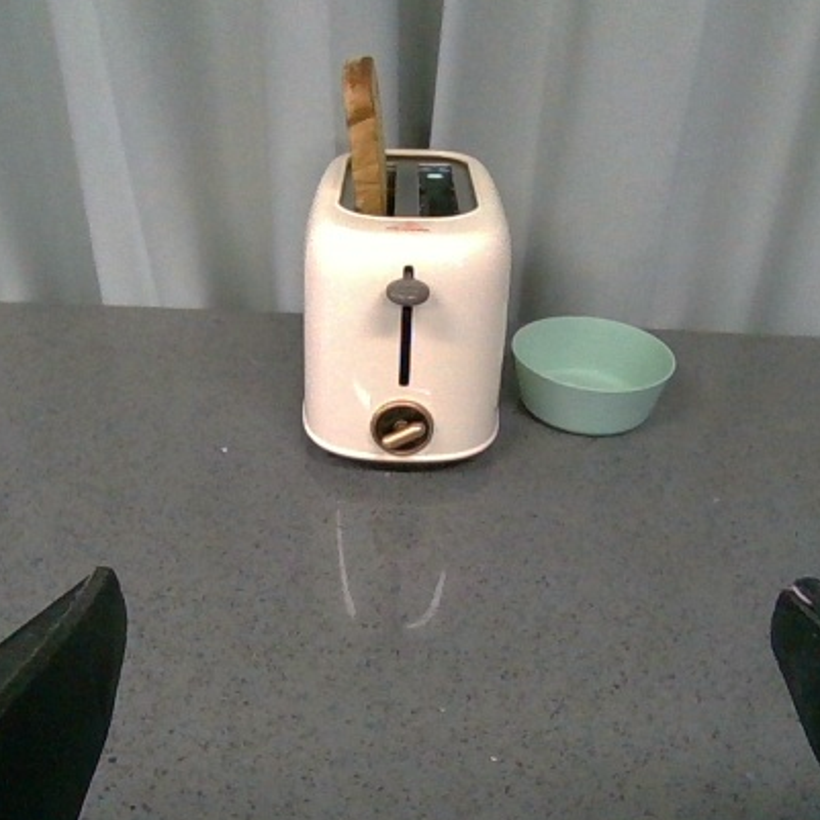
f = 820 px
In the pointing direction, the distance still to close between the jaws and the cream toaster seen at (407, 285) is 36 centimetres.
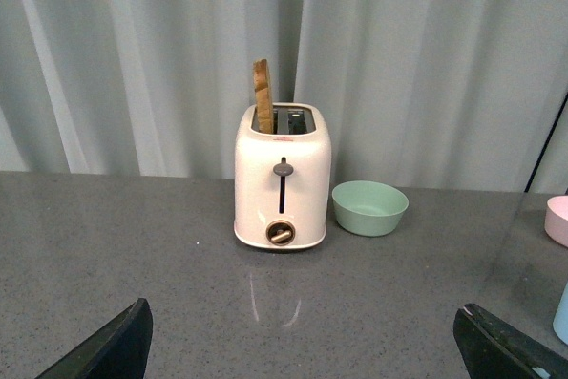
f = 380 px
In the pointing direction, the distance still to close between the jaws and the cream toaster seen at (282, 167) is 35 centimetres.
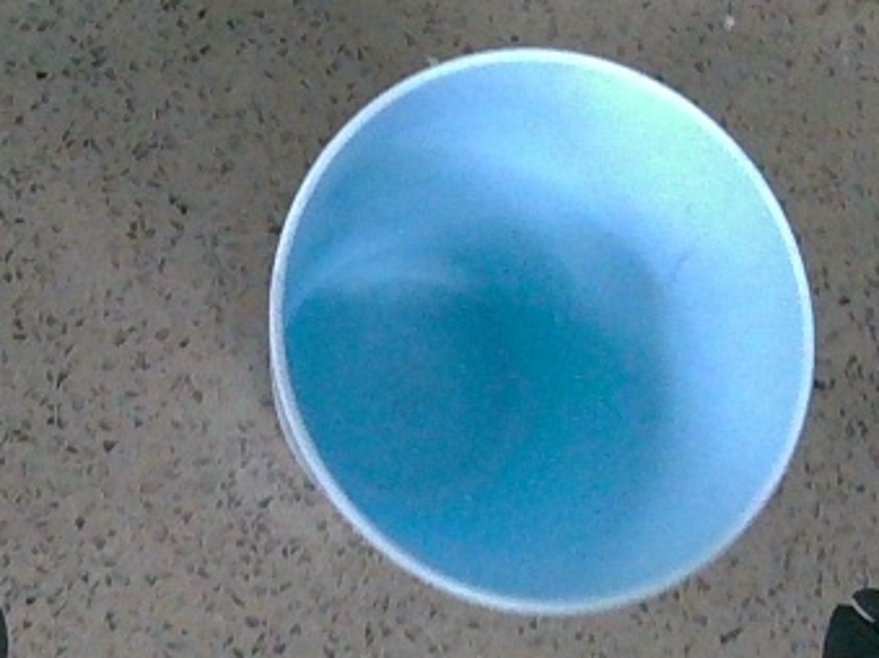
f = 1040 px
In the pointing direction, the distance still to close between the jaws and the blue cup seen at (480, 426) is 11 centimetres.
